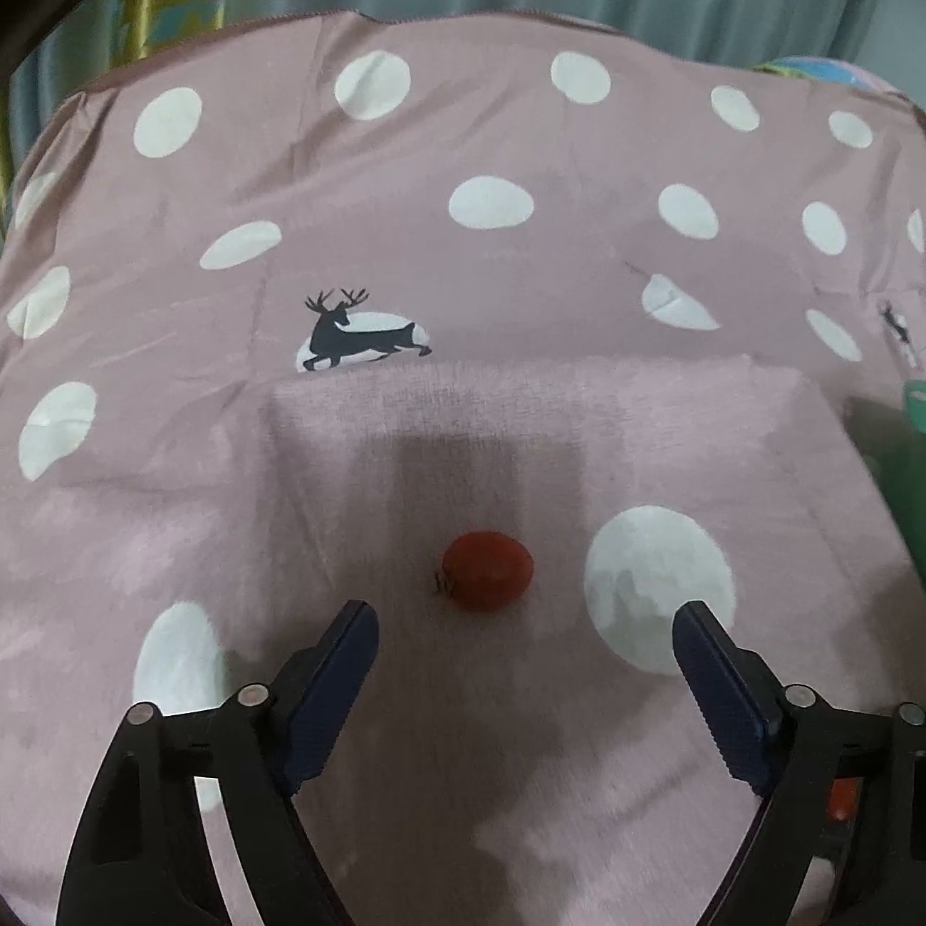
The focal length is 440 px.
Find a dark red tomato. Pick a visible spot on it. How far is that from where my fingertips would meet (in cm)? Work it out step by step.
Where the fingertips would meet: at (524, 601), depth ~ 13.1 cm
Dark red tomato: at (487, 570), depth ~ 13.8 cm
Ahead = object depth - fingertip depth = 13.8 - 13.1 = 0.7 cm
Right of the fingertips ~ -1.2 cm
Down from the fingertips ~ -0.8 cm
Distance = sqrt(ahead**2 + right**2 + down**2) = sqrt(0.7**2 + (-1.2)**2 + (-0.8)**2) = 1.6 cm
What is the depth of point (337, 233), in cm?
26.7
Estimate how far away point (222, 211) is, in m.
0.249
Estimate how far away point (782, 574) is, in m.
0.172
